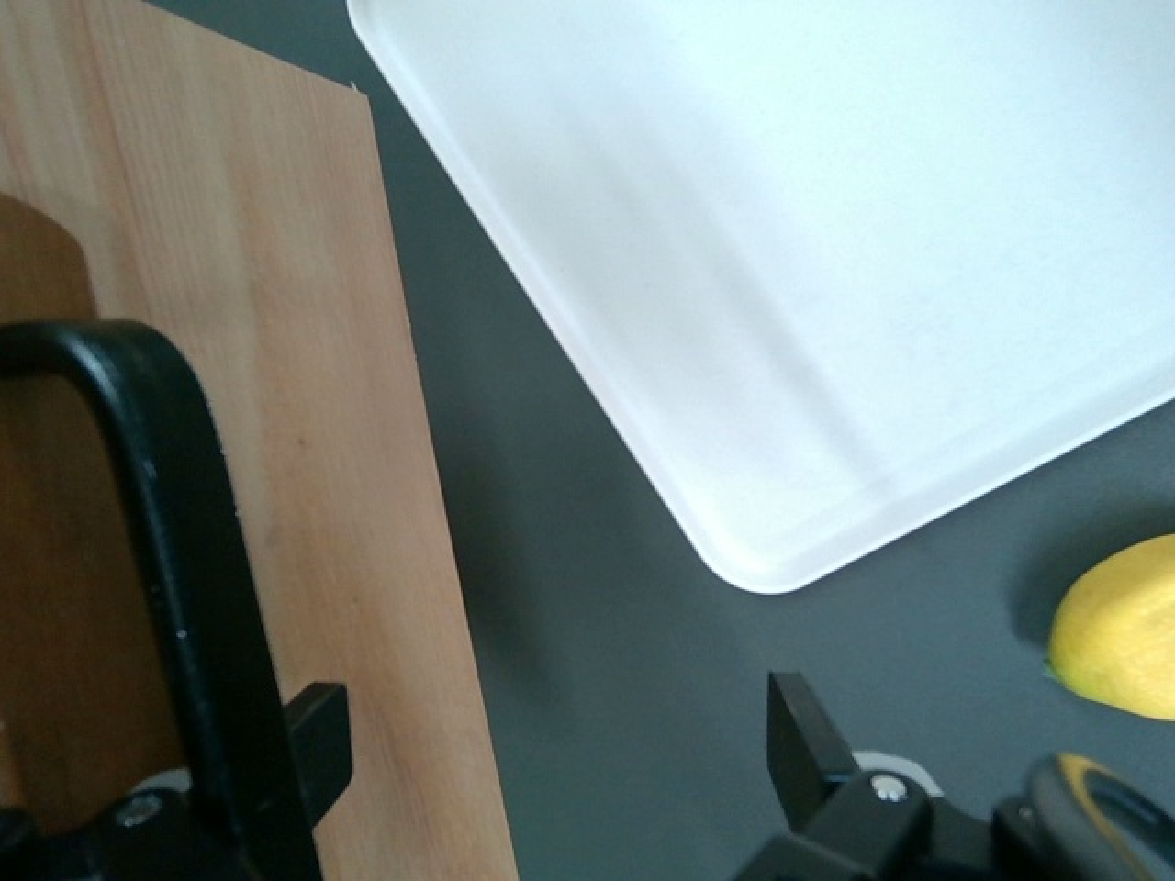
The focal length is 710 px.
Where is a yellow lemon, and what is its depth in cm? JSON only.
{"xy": [1111, 643], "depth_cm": 25.2}
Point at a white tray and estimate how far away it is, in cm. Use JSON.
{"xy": [847, 248], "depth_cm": 29.5}
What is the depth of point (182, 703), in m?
0.091
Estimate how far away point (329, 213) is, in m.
0.185
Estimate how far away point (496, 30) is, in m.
0.336
